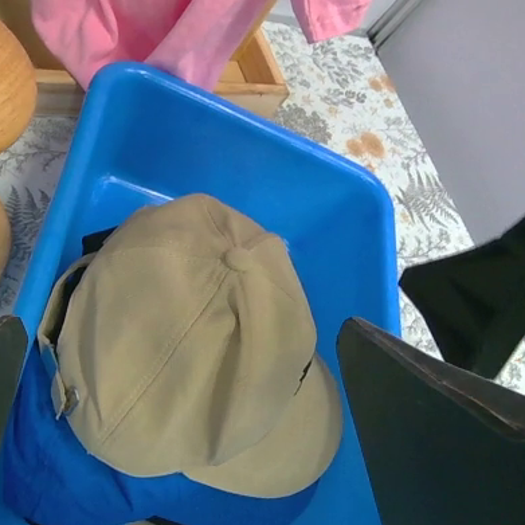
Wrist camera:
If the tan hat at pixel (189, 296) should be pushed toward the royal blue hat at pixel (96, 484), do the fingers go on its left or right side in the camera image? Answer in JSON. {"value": "right"}
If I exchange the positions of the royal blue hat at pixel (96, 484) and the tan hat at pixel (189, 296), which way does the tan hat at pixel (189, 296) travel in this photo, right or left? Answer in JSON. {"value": "left"}
